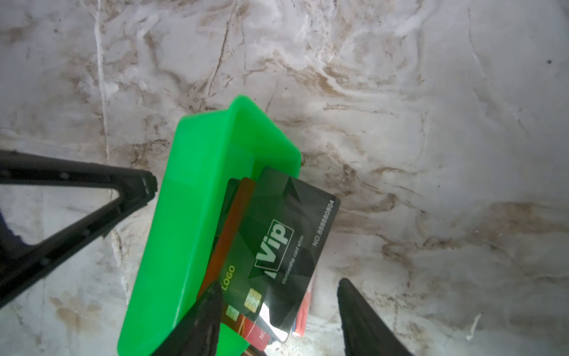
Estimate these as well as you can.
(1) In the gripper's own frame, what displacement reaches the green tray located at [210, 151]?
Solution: 32 millimetres left; 54 millimetres up; 30 millimetres forward
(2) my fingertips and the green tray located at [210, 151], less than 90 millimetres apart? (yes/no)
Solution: Yes
